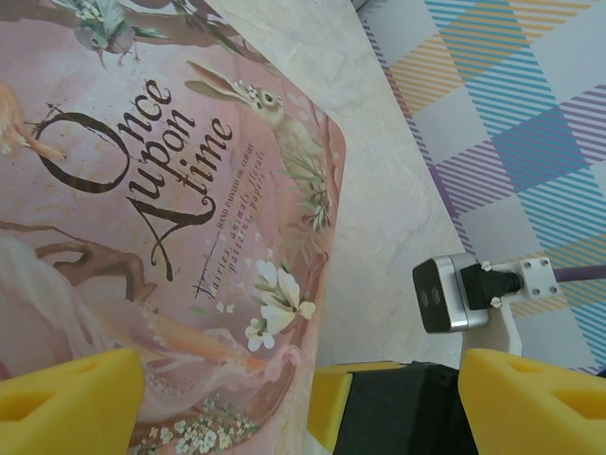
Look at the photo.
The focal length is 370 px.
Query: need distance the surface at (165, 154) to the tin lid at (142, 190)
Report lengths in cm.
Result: around 1.8 centimetres
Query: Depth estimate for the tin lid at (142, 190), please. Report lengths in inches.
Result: around 5.0 inches
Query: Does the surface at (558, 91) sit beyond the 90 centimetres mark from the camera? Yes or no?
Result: no
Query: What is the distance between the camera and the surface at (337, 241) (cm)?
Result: around 32.9 centimetres
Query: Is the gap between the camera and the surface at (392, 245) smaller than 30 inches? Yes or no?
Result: yes
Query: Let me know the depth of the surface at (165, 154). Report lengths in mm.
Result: around 136 millimetres
